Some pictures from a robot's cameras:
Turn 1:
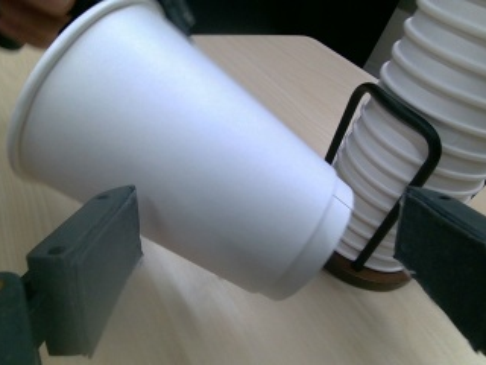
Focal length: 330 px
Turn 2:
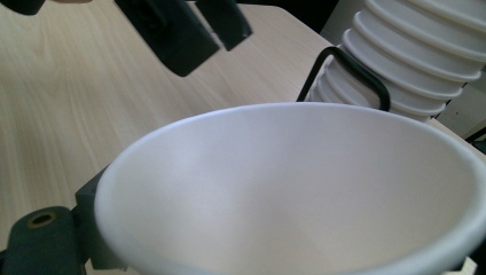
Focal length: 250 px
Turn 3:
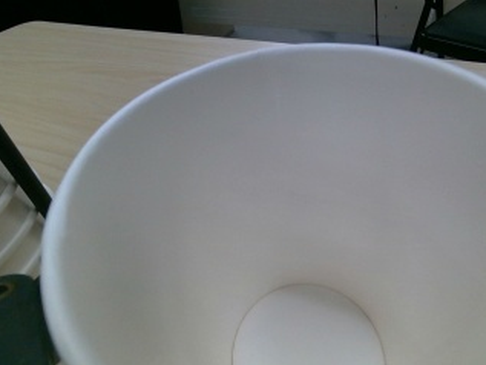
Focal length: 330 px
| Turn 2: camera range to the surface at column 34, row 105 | 22.9cm |
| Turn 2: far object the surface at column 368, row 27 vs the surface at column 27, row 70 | The surface at column 27, row 70 |
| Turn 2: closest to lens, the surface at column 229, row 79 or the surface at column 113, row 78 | The surface at column 113, row 78 |
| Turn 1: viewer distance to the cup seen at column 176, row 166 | 10.5cm |
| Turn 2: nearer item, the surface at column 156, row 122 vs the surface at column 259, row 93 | The surface at column 156, row 122 |
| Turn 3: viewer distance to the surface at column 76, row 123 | 28.9cm |
